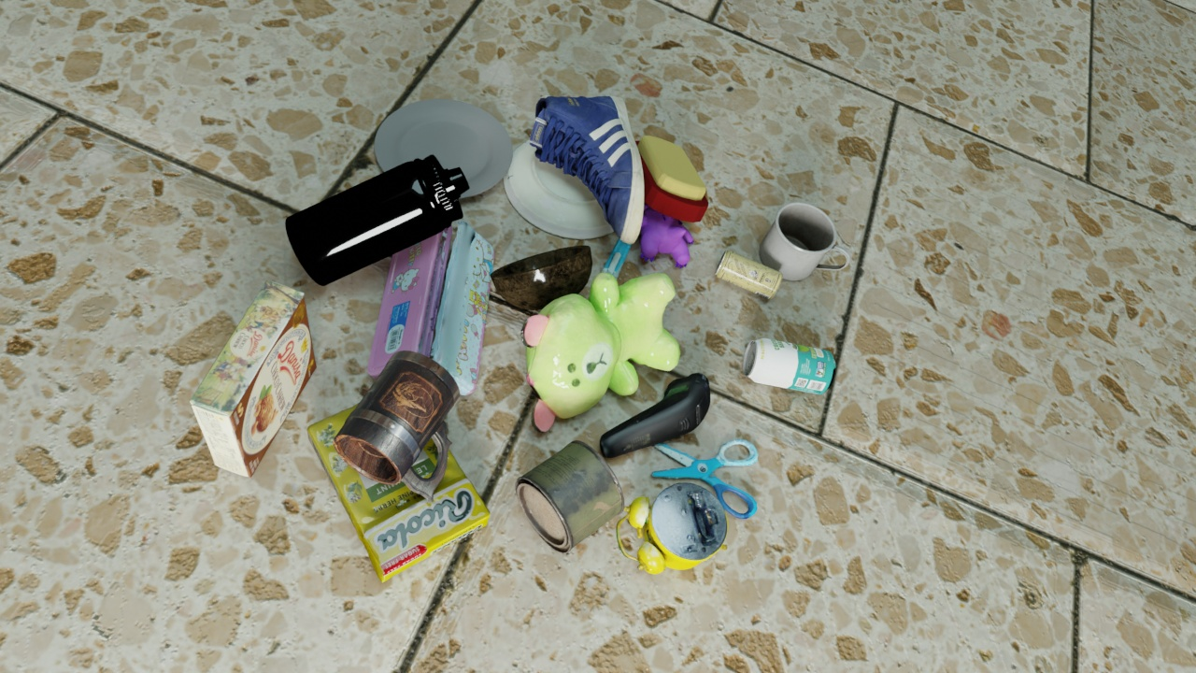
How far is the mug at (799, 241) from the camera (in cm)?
113.5
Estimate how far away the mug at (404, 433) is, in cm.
84.3
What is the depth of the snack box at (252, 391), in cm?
83.9
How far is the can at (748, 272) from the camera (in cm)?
111.2
